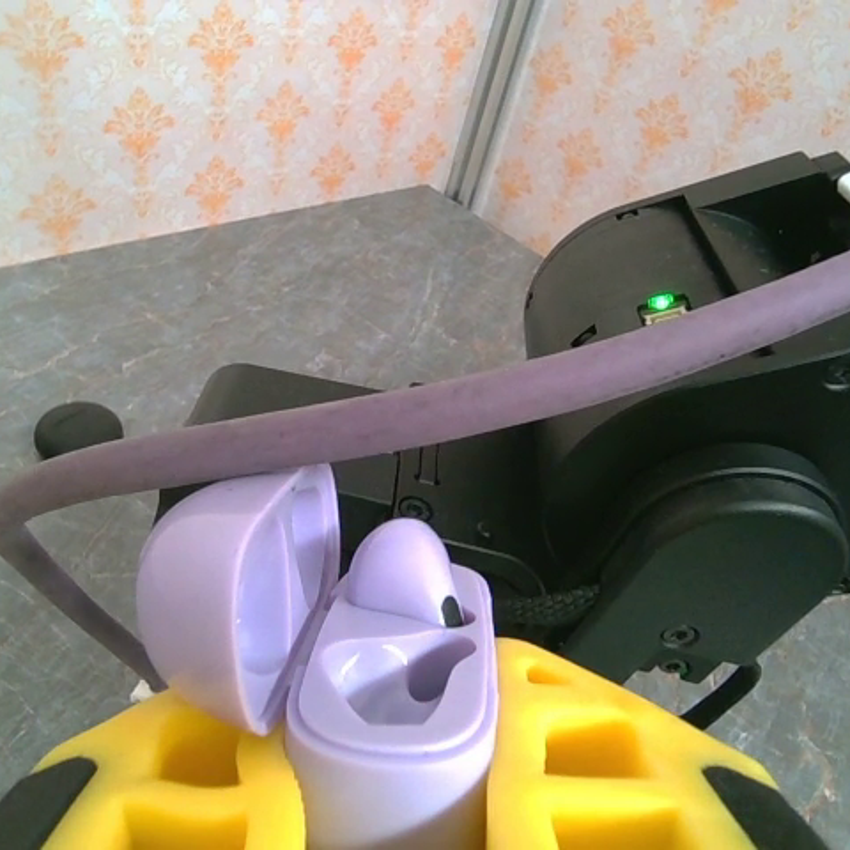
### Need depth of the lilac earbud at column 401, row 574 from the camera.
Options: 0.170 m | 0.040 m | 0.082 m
0.082 m

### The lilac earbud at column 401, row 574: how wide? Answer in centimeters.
1.2 cm

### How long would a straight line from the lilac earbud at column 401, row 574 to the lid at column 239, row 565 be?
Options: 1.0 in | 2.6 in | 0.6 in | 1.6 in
1.0 in

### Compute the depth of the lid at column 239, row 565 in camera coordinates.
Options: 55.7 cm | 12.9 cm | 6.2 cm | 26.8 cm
6.2 cm

